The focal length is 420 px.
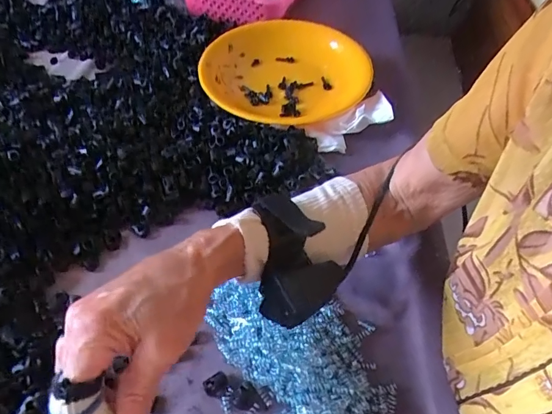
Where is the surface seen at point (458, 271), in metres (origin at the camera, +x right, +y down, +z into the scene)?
(0.136, 0.048, 0.312)

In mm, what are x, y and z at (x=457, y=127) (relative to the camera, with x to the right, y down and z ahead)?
(126, -55, 292)

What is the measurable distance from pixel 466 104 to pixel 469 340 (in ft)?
0.556

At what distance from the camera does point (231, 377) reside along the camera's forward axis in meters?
0.356

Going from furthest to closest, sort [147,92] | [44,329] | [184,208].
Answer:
[147,92] → [184,208] → [44,329]

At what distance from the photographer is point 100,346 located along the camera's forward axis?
0.705 feet

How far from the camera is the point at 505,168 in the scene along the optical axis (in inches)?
10.86

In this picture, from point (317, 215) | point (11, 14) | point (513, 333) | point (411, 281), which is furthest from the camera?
point (11, 14)

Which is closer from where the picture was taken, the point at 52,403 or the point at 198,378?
the point at 52,403

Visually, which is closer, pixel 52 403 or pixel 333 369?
pixel 52 403

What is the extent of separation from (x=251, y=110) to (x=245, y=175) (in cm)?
13.8

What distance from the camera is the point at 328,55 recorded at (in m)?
0.675

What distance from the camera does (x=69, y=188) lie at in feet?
1.425

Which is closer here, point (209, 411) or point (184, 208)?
point (209, 411)

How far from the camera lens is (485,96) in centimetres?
27.5

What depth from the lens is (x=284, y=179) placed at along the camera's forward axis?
0.495m

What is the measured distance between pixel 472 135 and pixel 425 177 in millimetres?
58

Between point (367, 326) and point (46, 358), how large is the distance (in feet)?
0.909

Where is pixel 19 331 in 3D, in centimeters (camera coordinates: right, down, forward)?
(-21.9, 10.7, 36.0)

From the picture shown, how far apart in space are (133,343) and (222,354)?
0.501 ft

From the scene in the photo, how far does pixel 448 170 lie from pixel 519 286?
9.5 cm

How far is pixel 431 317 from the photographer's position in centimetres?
40.4

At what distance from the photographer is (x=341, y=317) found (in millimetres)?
396
